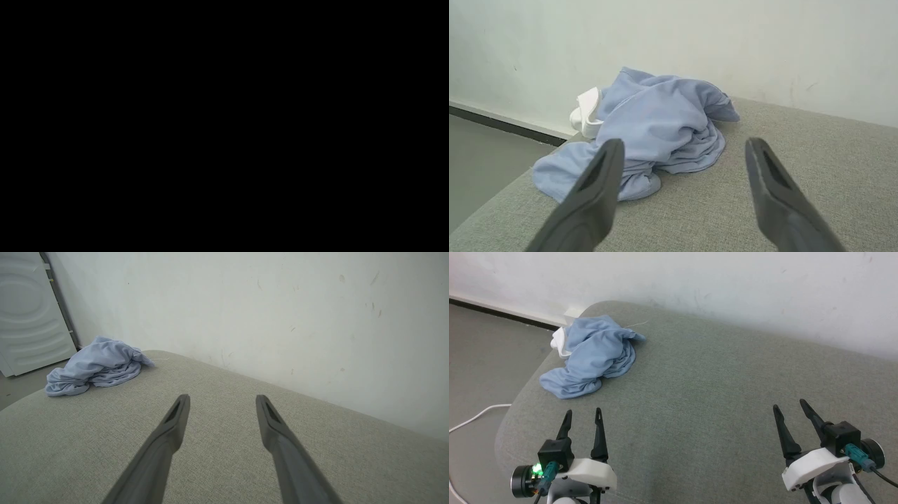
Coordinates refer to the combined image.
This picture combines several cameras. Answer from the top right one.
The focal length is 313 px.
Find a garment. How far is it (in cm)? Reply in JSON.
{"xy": [660, 132], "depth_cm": 32.2}
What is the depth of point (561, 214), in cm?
7.2
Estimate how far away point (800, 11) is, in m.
0.592
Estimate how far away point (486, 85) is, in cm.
107.7
